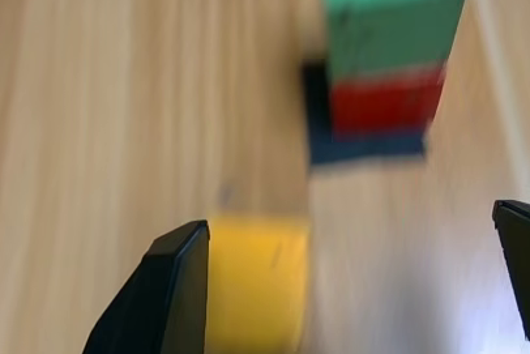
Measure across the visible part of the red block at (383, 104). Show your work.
Real size ≈ 4.3 cm
Edges: (331, 113), (441, 95)
Size in the image = √((441 - 331)² + (113 - 95)²) = 111 px
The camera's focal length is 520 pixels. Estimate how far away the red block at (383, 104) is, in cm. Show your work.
Distance from the camera = focal length · real size / size in the image = 520 · 4.3 / 111 = 20.1 cm
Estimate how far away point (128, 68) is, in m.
0.245
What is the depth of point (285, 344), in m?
0.164
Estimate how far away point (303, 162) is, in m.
0.222
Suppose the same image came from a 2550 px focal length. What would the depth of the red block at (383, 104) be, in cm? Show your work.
Distance from the camera = focal length · real size / size in the image = 2550 · 4.3 / 111 = 98.8 cm
